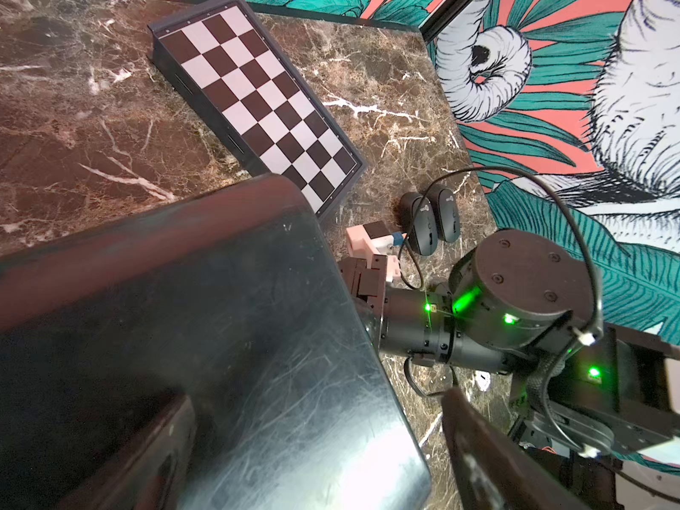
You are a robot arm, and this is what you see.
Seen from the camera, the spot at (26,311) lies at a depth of 7.6 centimetres.
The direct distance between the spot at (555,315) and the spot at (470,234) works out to 43.1 centimetres.
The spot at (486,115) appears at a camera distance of 64.8 centimetres.
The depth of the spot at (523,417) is 21.1 centimetres.
